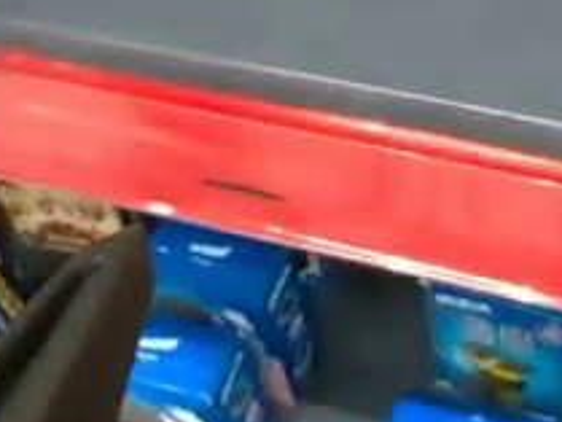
<question>I want to know how far the surface at (84, 12) is from the camera.
[A] 0.169 m [B] 0.280 m</question>
<answer>[B] 0.280 m</answer>
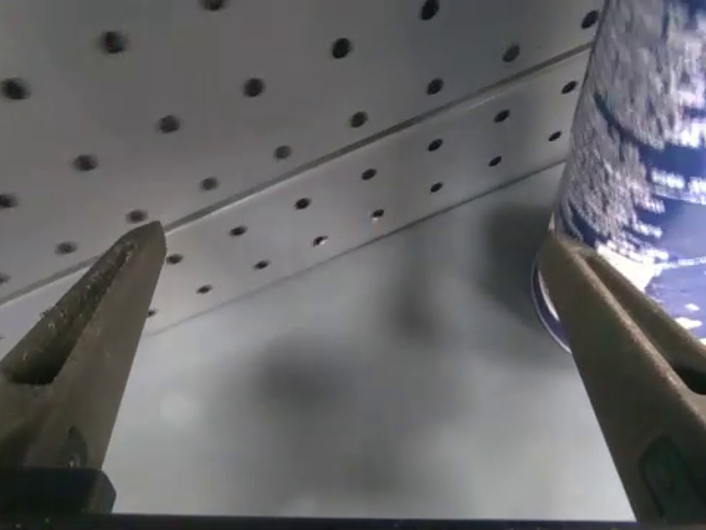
<question>I want to know how far the surface at (516, 112) is from the camera.
[A] 0.174 m [B] 0.106 m</question>
<answer>[A] 0.174 m</answer>
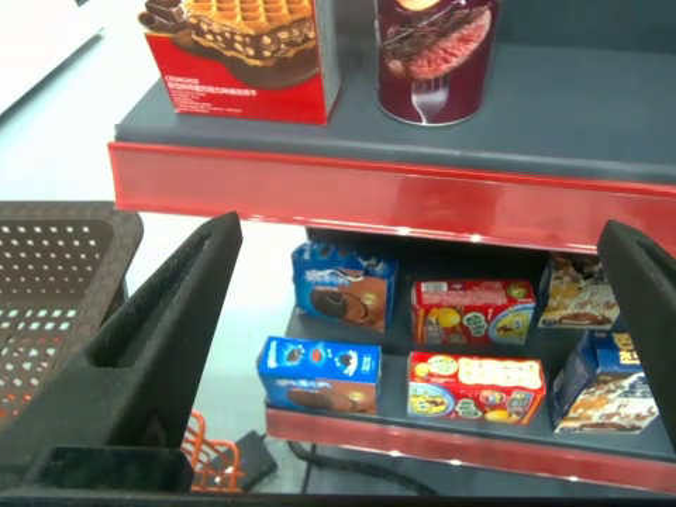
<question>I want to know how far the surface at (4, 352) is from the camera.
[A] 3.155 m [B] 0.344 m [C] 0.720 m [D] 1.507 m</question>
<answer>[B] 0.344 m</answer>
